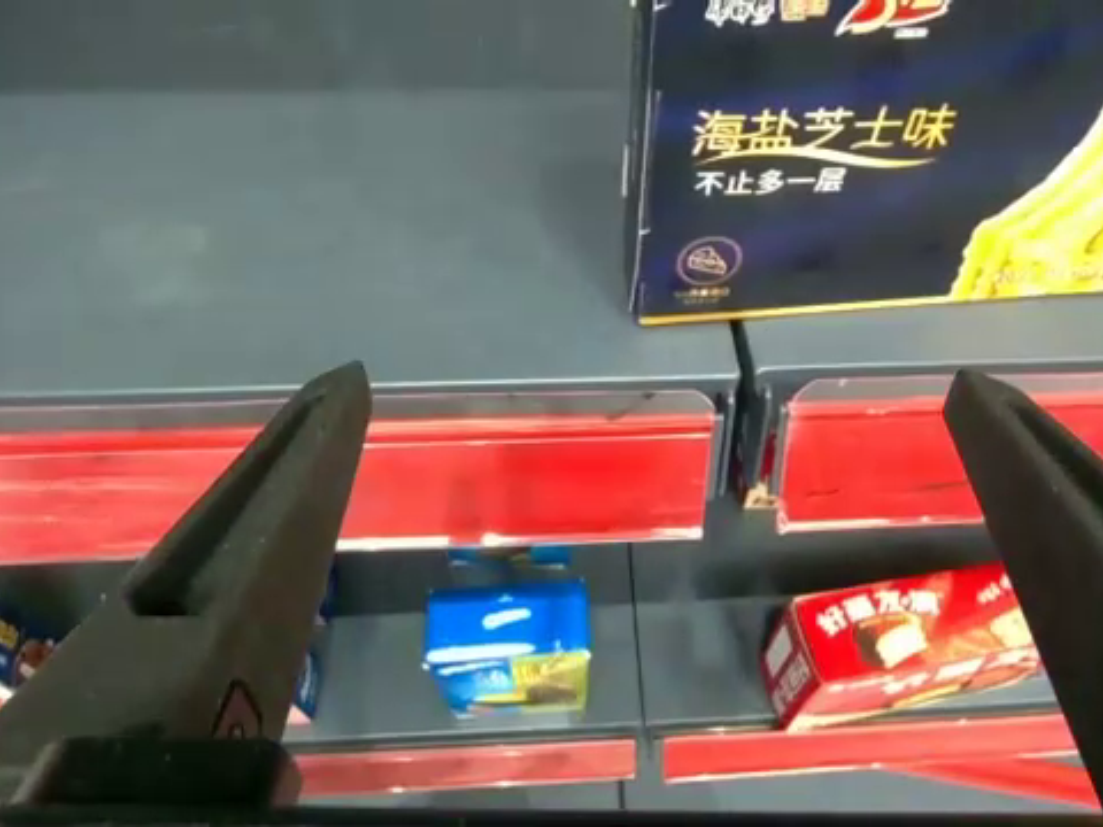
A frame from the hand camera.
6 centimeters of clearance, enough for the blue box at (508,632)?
No
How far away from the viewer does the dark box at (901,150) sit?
0.171 meters
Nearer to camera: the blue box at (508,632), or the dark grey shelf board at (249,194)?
The dark grey shelf board
